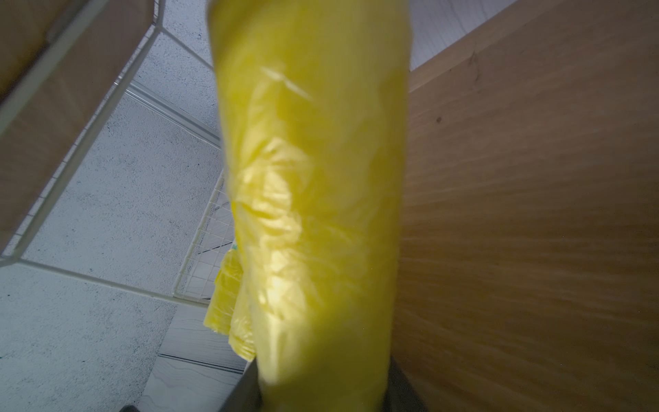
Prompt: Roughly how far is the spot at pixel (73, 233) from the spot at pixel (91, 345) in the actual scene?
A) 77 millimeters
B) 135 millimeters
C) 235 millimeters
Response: C

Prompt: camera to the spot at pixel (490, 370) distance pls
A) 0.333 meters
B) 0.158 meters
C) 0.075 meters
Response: C

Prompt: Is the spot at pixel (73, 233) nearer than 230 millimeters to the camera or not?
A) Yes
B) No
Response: B

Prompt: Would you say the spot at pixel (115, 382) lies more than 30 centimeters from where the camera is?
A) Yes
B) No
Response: A

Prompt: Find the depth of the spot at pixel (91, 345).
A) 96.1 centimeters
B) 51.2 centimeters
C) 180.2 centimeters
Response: B

